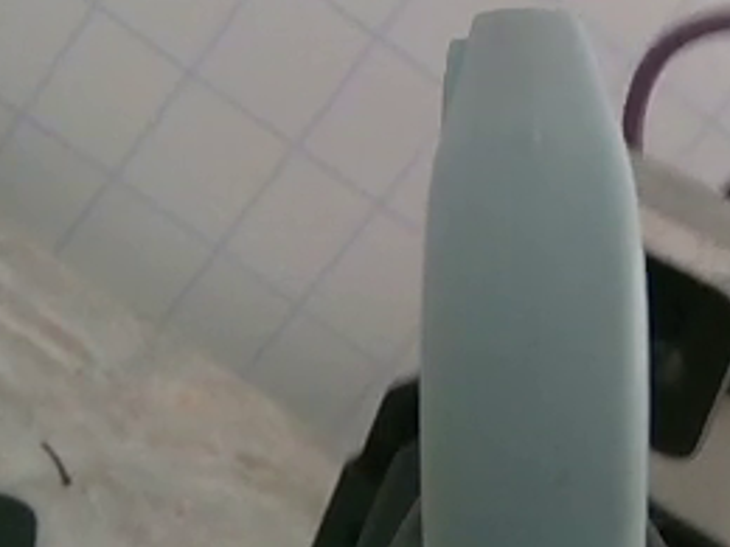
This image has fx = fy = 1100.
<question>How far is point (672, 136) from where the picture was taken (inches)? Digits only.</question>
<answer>26.0</answer>
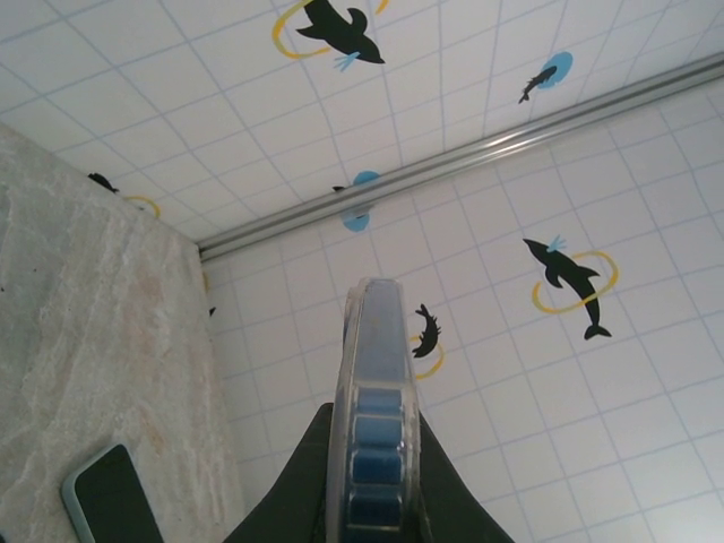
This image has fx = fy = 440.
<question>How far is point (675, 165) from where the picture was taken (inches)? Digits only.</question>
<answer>27.5</answer>
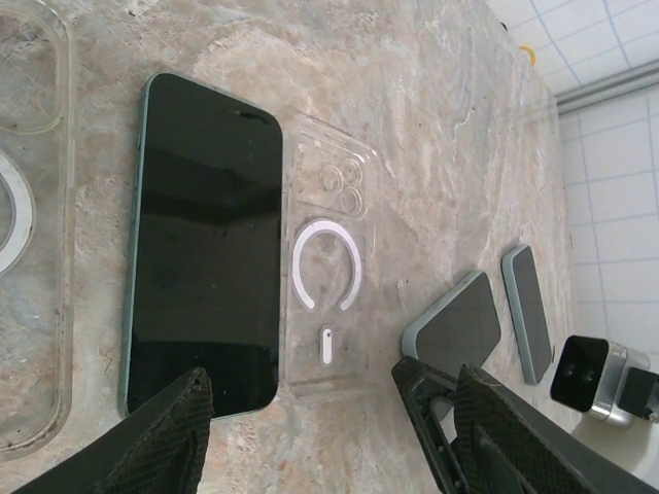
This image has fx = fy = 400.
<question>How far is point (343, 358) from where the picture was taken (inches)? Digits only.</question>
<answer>9.4</answer>
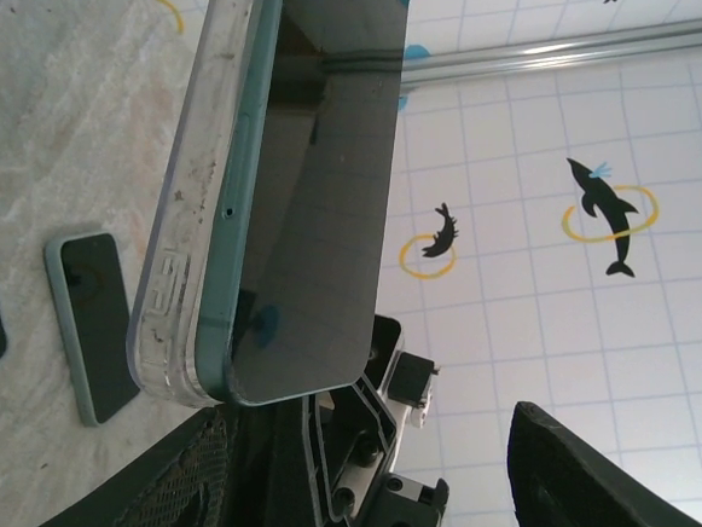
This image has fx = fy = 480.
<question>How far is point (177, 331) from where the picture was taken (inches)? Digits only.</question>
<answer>3.4</answer>
